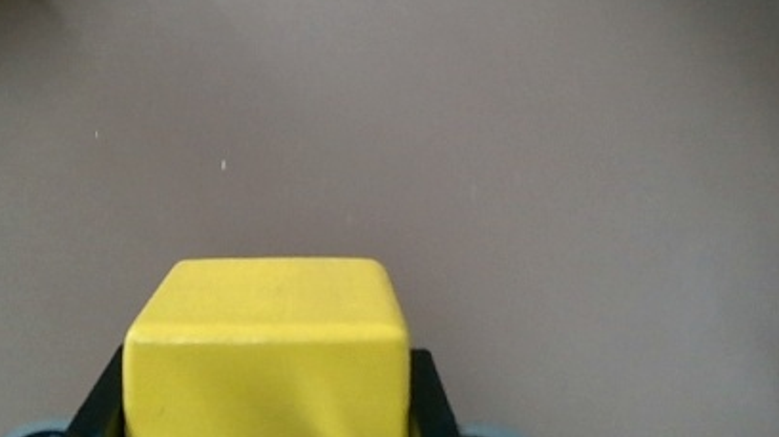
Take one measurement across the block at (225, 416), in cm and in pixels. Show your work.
Actual size ≈ 5.0 cm
Opposite edges: (126, 416), (407, 416)
Size in pixels = 407 − 126 = 281 px
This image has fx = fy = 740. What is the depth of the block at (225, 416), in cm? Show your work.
Depth = focal length × actual size / size in pixels = 740 × 5.0 / 281 = 13.2 cm
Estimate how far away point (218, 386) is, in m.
0.130
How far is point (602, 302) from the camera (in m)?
0.557
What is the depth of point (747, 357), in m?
0.552
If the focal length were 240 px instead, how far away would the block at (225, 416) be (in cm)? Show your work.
Depth = focal length × actual size / size in pixels = 240 × 5.0 / 281 = 4.3 cm
